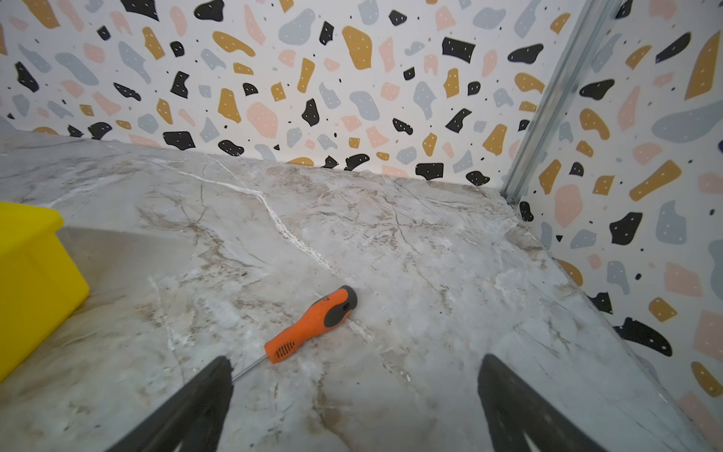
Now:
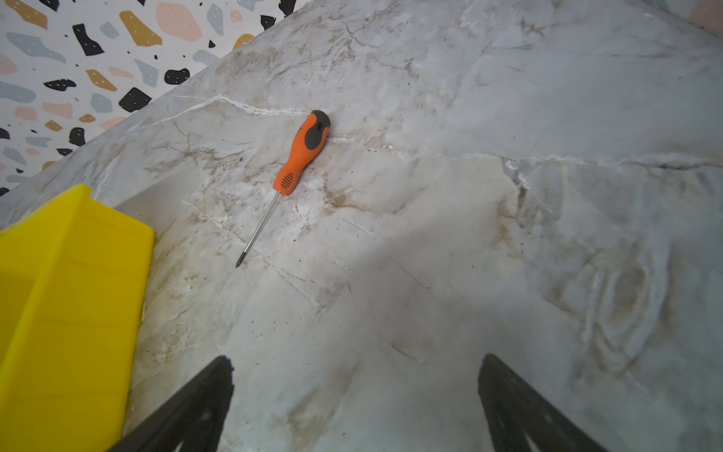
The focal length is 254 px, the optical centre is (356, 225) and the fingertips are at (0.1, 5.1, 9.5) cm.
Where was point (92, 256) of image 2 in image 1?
out of view
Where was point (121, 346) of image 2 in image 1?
out of view
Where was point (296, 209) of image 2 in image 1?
[274, 392]
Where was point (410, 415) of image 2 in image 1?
out of view
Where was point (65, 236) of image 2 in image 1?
out of view
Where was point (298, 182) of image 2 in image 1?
[293, 354]
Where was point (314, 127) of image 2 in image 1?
[341, 305]
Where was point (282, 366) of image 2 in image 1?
out of view
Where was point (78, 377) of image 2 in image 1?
out of view
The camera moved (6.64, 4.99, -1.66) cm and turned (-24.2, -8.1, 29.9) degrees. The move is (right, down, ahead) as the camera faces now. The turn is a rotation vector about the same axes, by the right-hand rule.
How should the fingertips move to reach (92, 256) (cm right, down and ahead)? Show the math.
Match in image 1: out of view, so can't triangulate
Estimated depth: about 21.9 cm
Right of the camera: about -22.9 cm
Down from the camera: about 2.5 cm
Offset = (right, down, depth) - fingertips = (-22.9, 2.5, 21.9) - (0.1, 5.1, 9.5) = (-23.0, -2.6, 12.4) cm
Would closing now pinch that exact spot? no
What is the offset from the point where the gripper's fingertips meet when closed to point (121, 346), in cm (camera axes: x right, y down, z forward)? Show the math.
Match in image 1: out of view, so can't triangulate
Estimated depth: about 21.6 cm
Right of the camera: about -20.1 cm
Down from the camera: about 9.7 cm
Offset = (right, down, depth) - fingertips = (-20.1, 9.7, 21.6) - (0.1, 5.1, 9.5) = (-20.2, 4.6, 12.1) cm
Would closing now pinch that exact spot? no
